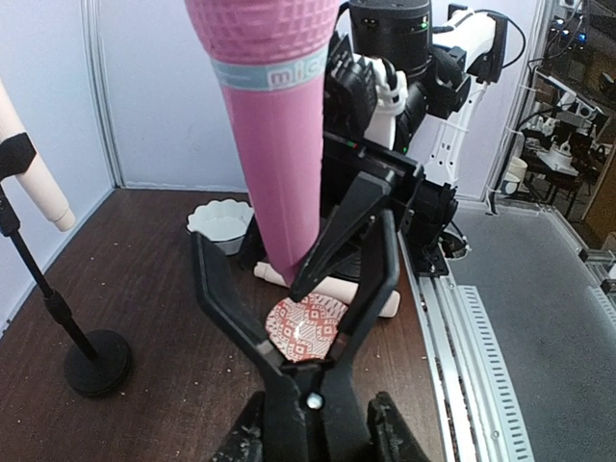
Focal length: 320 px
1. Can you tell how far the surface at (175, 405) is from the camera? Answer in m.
~0.345 m
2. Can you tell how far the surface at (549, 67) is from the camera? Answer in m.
~0.518 m
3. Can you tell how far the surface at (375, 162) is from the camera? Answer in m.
~0.187 m
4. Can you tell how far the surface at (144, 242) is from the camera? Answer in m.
~0.584 m
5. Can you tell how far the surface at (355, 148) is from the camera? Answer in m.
~0.188 m
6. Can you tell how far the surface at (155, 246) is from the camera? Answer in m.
~0.575 m
